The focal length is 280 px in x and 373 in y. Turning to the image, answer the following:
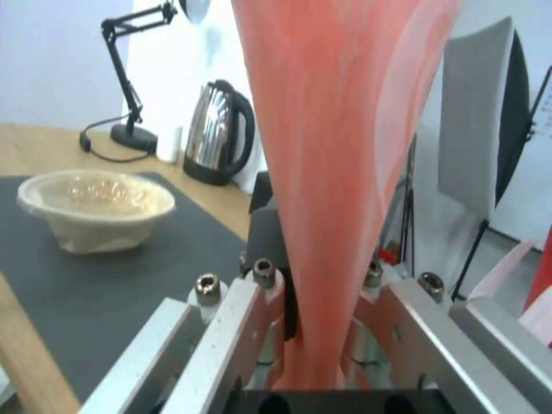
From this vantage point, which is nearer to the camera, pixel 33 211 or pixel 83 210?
pixel 33 211

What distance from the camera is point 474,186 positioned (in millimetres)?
1454

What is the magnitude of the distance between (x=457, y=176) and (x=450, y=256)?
133.4 centimetres

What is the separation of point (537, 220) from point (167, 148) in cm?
254.7

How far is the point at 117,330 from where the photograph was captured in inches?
13.14

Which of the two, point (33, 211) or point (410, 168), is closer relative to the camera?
point (33, 211)

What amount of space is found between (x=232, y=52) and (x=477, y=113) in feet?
4.113

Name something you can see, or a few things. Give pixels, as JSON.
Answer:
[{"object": "bowl", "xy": [94, 207]}, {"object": "red cup", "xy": [339, 150]}]

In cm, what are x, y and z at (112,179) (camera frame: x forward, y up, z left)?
(50.3, 4.0, 30.5)

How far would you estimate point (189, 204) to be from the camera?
0.681m

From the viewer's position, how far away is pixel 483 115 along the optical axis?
1.355 m

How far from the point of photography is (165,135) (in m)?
0.863

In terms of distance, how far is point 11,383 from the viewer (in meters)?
0.253

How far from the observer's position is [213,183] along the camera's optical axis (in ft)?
2.802

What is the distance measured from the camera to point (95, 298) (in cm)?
35.9

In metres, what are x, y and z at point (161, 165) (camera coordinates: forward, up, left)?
(0.849, 0.098, 0.360)

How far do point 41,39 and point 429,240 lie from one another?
3.015 meters

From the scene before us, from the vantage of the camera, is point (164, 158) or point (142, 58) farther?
point (142, 58)
